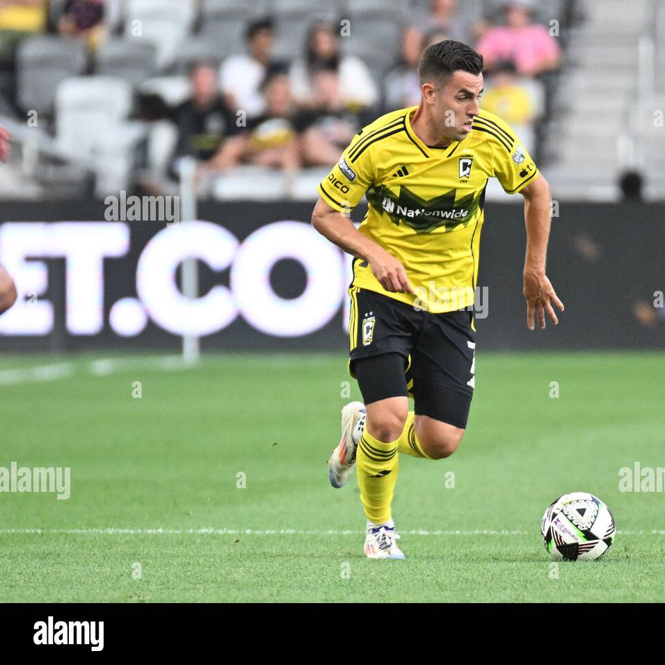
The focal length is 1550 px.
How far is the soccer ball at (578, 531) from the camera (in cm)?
666.8
